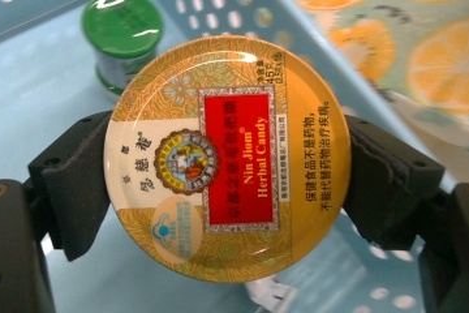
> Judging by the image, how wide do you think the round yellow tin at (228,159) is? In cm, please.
6.3 centimetres
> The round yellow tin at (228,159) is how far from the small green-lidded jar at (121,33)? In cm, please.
9.9 centimetres
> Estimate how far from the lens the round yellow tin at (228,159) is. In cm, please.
7.2 centimetres
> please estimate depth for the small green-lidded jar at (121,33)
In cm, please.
13.6 centimetres
